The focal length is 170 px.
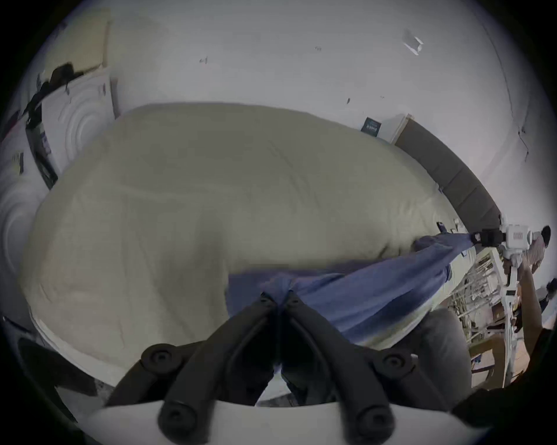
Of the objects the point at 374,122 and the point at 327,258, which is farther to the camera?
the point at 374,122

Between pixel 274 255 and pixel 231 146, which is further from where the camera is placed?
pixel 231 146

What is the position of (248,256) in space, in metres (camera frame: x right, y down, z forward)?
(-0.047, 0.053, 0.249)

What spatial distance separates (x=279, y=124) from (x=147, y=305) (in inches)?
29.24

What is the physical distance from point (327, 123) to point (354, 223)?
2.678ft

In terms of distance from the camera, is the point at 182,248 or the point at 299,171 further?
the point at 299,171

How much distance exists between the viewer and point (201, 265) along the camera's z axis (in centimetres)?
22.2

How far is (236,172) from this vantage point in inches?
14.15

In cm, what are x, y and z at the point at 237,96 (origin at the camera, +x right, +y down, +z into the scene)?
(-25.5, -77.8, 81.7)

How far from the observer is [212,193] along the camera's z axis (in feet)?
1.007

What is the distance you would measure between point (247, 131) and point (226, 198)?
345 millimetres

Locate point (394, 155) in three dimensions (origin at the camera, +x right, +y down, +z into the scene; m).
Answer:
(0.785, -0.456, 0.888)

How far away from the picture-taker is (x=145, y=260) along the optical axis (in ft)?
0.651

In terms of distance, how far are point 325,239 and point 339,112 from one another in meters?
1.138

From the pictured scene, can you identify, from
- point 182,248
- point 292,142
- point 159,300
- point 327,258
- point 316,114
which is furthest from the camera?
point 316,114

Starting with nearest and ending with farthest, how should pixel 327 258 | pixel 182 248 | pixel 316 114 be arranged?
pixel 182 248, pixel 327 258, pixel 316 114

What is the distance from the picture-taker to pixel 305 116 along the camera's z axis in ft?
2.861

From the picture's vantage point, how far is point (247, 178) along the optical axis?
355mm

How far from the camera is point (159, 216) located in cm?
24.7

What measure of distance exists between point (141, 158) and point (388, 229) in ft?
2.250

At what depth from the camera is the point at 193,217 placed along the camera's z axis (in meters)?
0.264

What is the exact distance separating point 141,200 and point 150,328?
235 mm

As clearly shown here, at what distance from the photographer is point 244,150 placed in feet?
1.399
